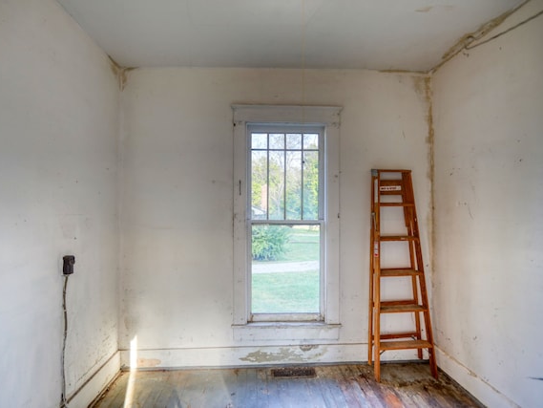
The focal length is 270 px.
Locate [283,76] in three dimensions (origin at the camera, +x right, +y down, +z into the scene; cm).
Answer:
(10, -111, 234)

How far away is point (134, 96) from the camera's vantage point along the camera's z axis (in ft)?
7.44

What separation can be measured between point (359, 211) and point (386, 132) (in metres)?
0.74

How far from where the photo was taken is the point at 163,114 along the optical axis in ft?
7.49

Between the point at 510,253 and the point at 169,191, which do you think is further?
the point at 169,191

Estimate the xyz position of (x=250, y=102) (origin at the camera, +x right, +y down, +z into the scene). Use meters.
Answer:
(-0.19, -0.88, 2.32)

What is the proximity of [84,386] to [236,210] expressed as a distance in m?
1.60

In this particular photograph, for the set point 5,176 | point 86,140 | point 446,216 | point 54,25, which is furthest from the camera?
point 446,216

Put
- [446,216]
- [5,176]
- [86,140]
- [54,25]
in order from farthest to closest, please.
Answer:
[446,216] → [86,140] → [54,25] → [5,176]

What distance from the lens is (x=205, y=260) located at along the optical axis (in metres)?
2.29

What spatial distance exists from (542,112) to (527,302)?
109 centimetres

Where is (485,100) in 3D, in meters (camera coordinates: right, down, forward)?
(1.47, -0.71, 1.91)

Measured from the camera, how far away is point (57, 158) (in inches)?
60.9

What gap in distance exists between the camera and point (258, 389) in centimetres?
201

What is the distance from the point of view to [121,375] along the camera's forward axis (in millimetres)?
2132

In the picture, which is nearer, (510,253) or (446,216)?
(510,253)

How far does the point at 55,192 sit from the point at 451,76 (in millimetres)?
2954

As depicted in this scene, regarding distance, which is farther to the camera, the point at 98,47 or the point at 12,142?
the point at 98,47

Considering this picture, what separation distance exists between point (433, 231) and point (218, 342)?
2.10 m

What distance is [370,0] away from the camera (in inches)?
62.2

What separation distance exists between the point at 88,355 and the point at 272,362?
140cm

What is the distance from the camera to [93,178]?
191 cm

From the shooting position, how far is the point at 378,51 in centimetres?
211
